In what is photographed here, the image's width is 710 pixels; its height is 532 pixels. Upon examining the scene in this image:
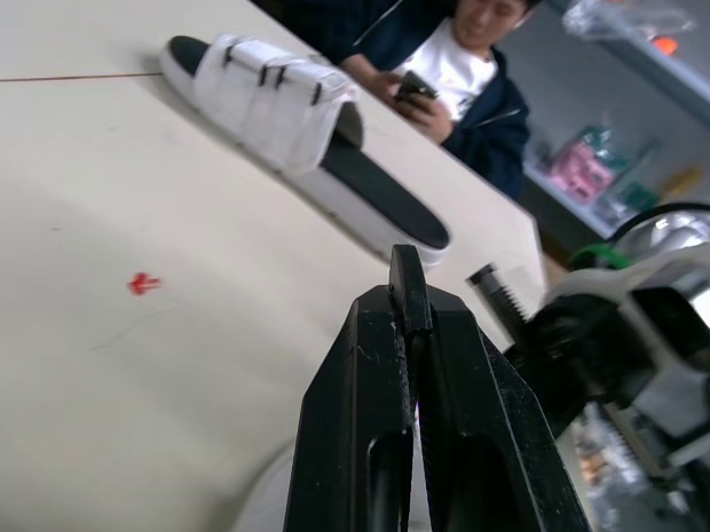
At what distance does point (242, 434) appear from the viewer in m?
0.16

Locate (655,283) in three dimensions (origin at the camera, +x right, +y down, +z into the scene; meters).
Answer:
(0.116, 0.007, 0.170)

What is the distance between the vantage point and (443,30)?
107.4 centimetres

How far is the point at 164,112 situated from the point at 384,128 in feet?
1.10

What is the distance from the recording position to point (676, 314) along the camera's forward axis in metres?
0.17

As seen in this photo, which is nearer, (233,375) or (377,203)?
(233,375)

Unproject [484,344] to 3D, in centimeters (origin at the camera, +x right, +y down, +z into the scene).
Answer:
(2.1, 1.3, 7.2)

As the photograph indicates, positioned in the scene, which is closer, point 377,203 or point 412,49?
point 377,203

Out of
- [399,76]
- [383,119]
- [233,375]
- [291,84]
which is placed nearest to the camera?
[233,375]

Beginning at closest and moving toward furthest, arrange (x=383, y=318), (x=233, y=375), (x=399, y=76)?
(x=383, y=318) → (x=233, y=375) → (x=399, y=76)

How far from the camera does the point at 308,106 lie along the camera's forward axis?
0.996ft

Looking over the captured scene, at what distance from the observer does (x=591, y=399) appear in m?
0.19

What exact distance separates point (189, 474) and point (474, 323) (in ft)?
0.38

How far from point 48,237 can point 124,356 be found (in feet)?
0.21

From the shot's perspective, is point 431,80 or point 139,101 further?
point 431,80

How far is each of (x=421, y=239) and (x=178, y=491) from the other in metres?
0.23

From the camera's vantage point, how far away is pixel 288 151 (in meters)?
0.31

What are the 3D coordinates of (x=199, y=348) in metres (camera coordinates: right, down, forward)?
(-0.062, 0.033, 0.181)

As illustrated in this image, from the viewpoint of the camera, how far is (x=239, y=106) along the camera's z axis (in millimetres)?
308

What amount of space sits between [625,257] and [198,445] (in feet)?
0.80

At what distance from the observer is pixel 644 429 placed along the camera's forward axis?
0.19 m

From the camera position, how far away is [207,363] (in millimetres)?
177

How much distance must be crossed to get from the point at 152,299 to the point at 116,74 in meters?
0.22
